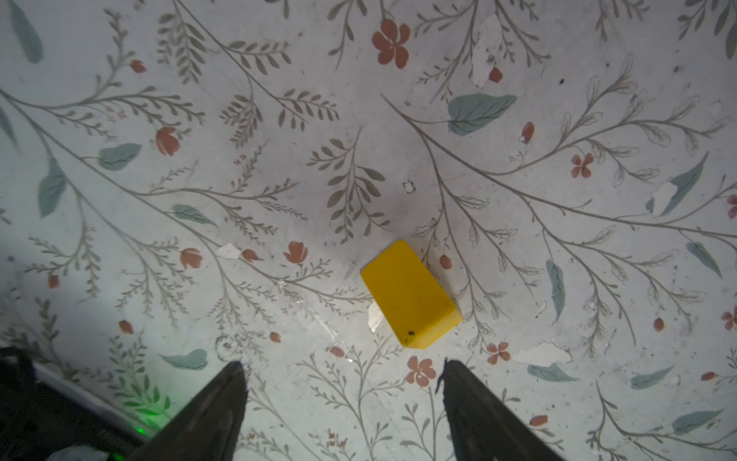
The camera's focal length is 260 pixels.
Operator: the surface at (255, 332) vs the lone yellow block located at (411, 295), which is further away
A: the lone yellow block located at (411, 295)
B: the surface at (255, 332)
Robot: B: the surface at (255, 332)
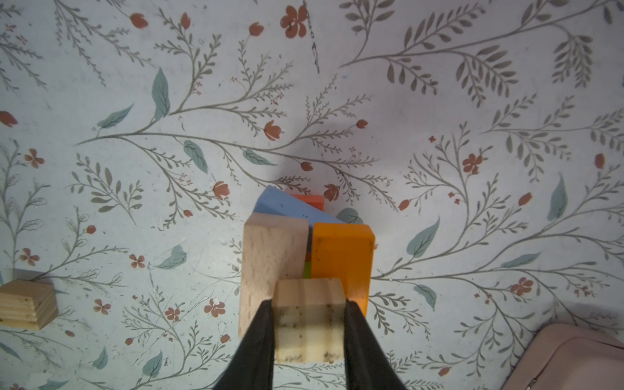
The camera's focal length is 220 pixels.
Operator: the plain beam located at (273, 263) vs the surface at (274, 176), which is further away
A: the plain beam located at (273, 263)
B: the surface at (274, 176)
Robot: B: the surface at (274, 176)
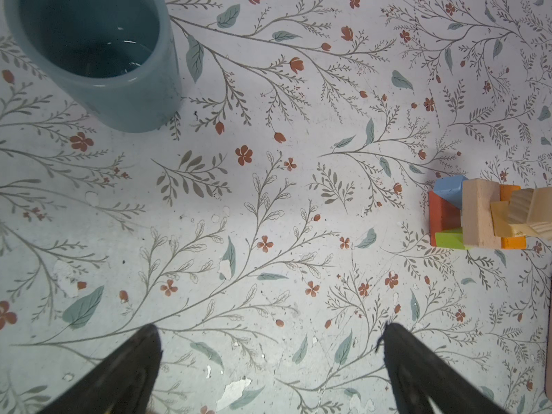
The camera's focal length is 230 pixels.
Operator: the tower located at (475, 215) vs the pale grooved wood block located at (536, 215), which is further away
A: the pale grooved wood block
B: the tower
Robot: B: the tower
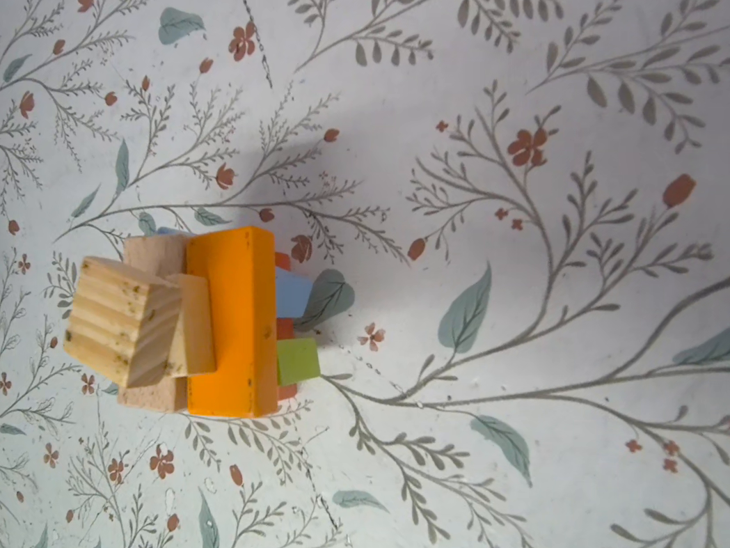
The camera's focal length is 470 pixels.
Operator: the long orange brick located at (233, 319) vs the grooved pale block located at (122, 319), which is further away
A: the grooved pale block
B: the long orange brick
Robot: B: the long orange brick
